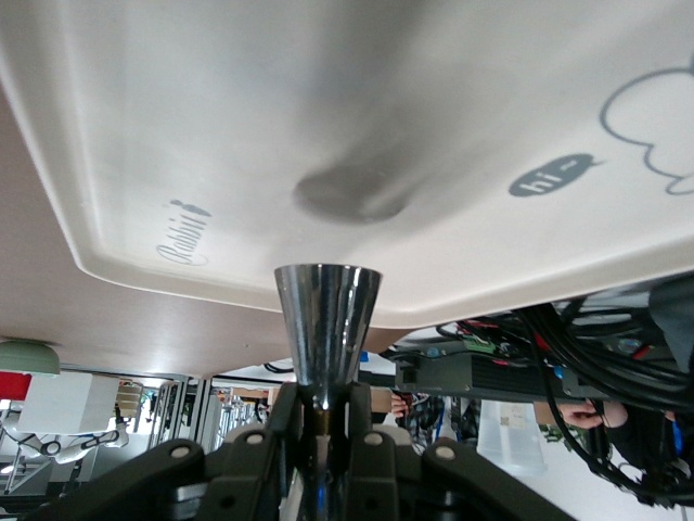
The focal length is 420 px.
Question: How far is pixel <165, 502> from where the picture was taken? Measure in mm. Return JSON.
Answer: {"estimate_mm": 106}

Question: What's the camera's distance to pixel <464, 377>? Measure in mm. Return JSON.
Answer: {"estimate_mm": 452}

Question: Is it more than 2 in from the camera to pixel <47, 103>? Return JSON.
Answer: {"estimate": true}

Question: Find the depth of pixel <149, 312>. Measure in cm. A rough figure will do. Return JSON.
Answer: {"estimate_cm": 40}

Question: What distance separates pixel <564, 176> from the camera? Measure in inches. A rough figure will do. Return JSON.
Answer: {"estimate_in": 5}

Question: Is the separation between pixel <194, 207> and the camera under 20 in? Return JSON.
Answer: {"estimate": true}

